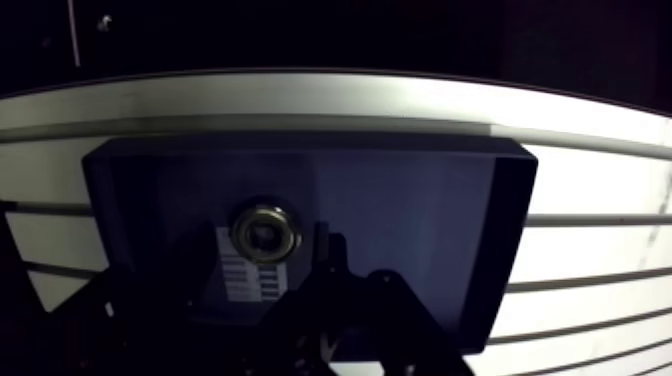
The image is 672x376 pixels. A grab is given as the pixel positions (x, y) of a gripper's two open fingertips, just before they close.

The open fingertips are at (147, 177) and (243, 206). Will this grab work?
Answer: No

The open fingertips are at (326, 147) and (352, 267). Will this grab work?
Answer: No

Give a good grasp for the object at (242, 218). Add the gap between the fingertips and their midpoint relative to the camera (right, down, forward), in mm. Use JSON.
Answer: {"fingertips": [[210, 213], [322, 244]], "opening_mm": 59, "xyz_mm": [-33, 16, 191]}

